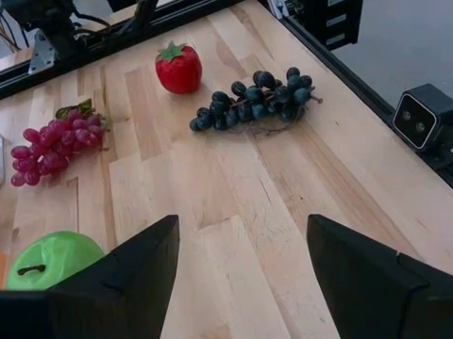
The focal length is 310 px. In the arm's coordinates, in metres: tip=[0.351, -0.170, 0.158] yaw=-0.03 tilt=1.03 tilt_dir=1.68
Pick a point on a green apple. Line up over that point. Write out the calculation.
Green apple: pixel (64, 252)
Spot straight below the gripper: (278, 325)
Gap right in the image ≈ -0.166 m
Gap up in the image ≈ 0.049 m
Image right, in the arm's axes = (cos(yaw), sin(yaw)) = (cos(-0.03), sin(-0.03)) = (1.000, -0.030)
Image up, in the arm's axes = (-sin(yaw), cos(yaw)) = (0.030, 1.000)
Move = gap right × image right + gap up × image up = -0.166 × (1.000, -0.030) + 0.049 × (0.030, 1.000) = (-0.165, 0.054) m
New position = tip + move = (0.351, -0.170) + (-0.165, 0.054) = (0.186, -0.116) m
Length of the move = √((-0.165)² + 0.054²) = 0.174 m
Lined up to begin with (within 0.02 m)? 0.174 ≥ 0.02, so no
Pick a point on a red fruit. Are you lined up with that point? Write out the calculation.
Red fruit: pixel (177, 60)
Spot straight below the gripper: (278, 325)
Gap right in the image ≈ -0.091 m
Gap up in the image ≈ 0.313 m
Image right, in the arm's axes = (cos(yaw), sin(yaw)) = (cos(-0.03), sin(-0.03)) = (1.000, -0.030)
Image up, in the arm's axes = (-sin(yaw), cos(yaw)) = (0.030, 1.000)
Move = gap right × image right + gap up × image up = -0.091 × (1.000, -0.030) + 0.313 × (0.030, 1.000) = (-0.082, 0.316) m
New position = tip + move = (0.351, -0.170) + (-0.082, 0.316) = (0.269, 0.146) m
Length of the move = √((-0.082)² + 0.316²) = 0.326 m
Lined up (within 0.02 m)? 0.326 ≥ 0.02, so no
